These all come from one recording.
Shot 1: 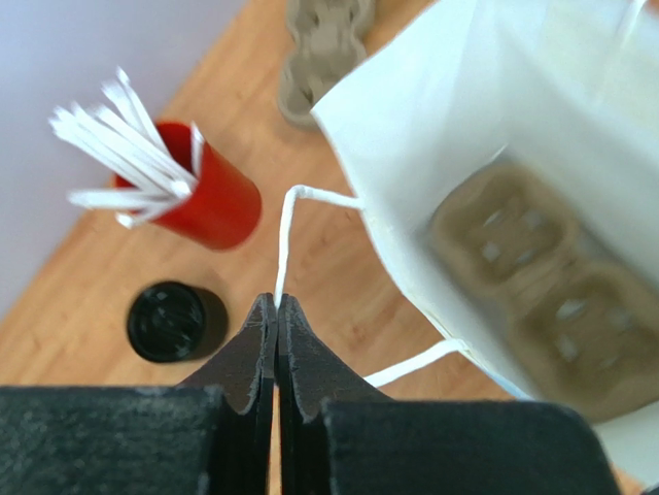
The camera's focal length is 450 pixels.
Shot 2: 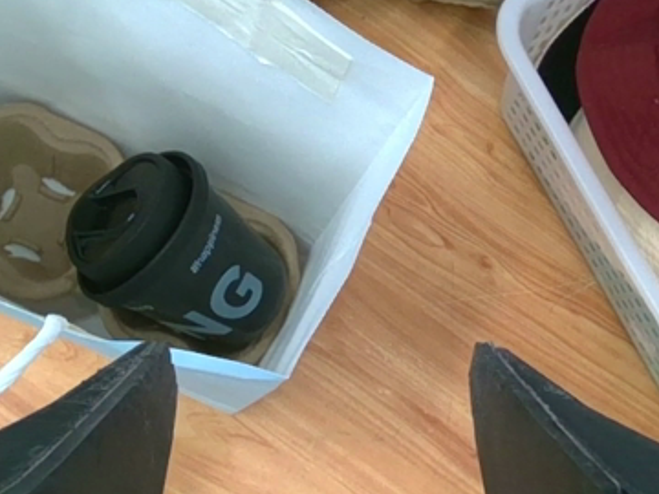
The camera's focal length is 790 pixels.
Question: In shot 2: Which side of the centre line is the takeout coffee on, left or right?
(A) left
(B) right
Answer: (A) left

